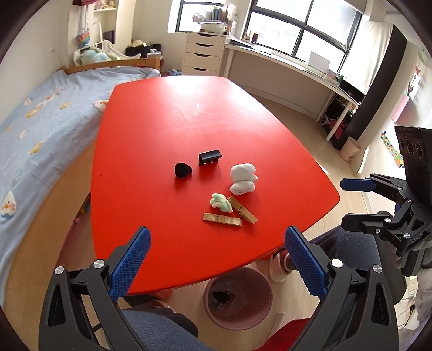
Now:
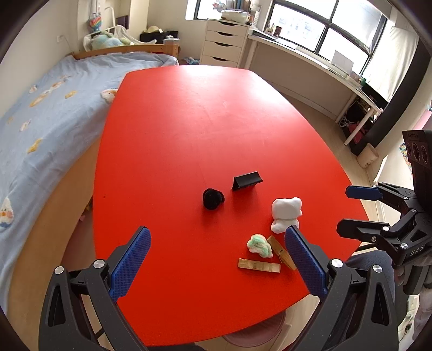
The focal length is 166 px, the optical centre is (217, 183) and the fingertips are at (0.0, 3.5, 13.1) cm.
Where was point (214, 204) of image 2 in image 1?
[183, 172]
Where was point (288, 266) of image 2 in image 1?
[249, 220]
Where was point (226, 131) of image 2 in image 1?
[197, 125]
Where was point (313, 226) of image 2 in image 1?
[274, 192]
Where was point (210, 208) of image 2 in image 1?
[180, 176]
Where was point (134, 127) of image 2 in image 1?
[123, 127]
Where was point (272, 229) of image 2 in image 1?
[230, 190]
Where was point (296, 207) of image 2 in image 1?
[248, 170]
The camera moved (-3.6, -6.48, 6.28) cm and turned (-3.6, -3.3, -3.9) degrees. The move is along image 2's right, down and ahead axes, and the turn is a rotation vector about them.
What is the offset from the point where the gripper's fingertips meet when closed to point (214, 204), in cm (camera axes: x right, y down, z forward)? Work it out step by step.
In image 1: (183, 172)
Lens distortion: small
With the camera's turn undone = (183, 172) rotated by (3.6, 3.3, 3.9) degrees = (194, 160)
Parallax in y = 160 - 204 = -44 px
Pixels from centre = 160 - 183 = -23 px
Depth = (focal length * move down - pixels from centre * move ahead) / parallax = (166 * (-6.48) - (-23) * 6.28) / (-44) = (-1075.68 - (-144.44)) / (-44) = -931.24 / (-44) = 21.2 cm
Right of the camera = (x - centre x) * depth / focal length = (214 - 217) * 21.2 / 166 = -0.4 cm
Down from the camera = (y - centre y) * depth / focal length = (204 - 183) * 21.2 / 166 = 2.7 cm
From the fingertips = (right, down, depth) - fingertips = (-0.4, 2.7, 21.2) - (0.0, 3.5, 13.1) = (-0.4, -0.8, 8.1) cm
If I closed now, would that point be between the fingertips? no
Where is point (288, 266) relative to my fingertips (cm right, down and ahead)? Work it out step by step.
In image 1: (249, 220)
Lens distortion: too large to triangulate
Depth ~ 18.7 cm
Right of the camera ~ 9.4 cm
Down from the camera ~ 11.1 cm
From the fingertips = (right, down, depth) - fingertips = (9.4, 11.1, 18.7) - (0.0, 3.5, 13.1) = (9.4, 7.6, 5.6) cm
If I closed now, would that point be between the fingertips? no
